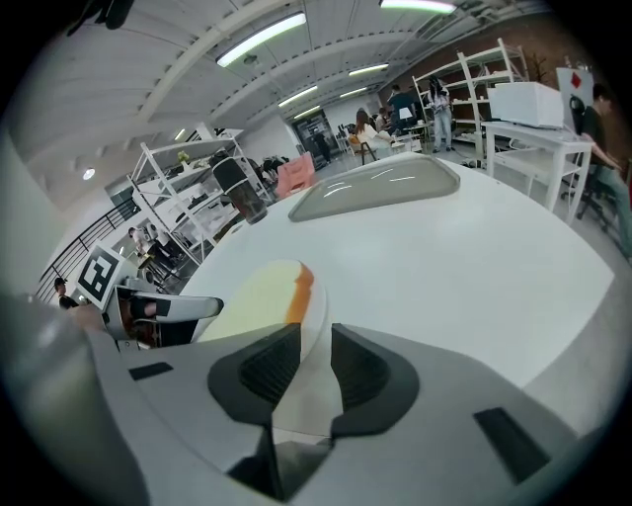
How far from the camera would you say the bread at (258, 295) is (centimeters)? Approximately 13.6cm.
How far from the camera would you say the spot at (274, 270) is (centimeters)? Approximately 14.9cm.
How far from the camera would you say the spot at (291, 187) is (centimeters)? Approximately 233.3cm.
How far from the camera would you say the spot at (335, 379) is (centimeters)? Approximately 9.1cm.
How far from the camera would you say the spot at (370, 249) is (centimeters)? Approximately 17.9cm.
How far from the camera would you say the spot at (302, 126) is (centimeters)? Approximately 487.3cm.
